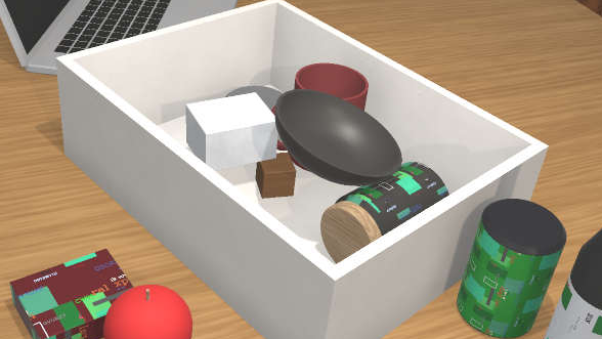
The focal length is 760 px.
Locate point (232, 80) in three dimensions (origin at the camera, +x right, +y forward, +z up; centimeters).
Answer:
(-8.5, 95.7, 11.2)

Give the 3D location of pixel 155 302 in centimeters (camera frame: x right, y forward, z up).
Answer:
(-11.3, 59.9, -10.3)

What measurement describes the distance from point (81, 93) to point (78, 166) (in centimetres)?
10.2

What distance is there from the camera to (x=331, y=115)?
2.600 ft

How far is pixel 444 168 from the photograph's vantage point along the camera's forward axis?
2.727 feet

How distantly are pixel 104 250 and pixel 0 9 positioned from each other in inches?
15.74

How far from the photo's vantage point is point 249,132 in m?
0.78

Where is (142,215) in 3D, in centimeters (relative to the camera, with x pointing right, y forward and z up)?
(-15.5, 75.6, -4.5)

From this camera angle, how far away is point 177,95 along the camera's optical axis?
2.965ft

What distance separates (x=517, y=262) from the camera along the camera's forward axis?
2.065ft

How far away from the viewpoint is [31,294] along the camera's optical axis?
0.64m

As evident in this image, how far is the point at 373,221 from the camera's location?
2.262ft

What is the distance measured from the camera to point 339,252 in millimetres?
724

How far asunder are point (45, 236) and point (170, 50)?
0.823ft

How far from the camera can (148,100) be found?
0.88 m
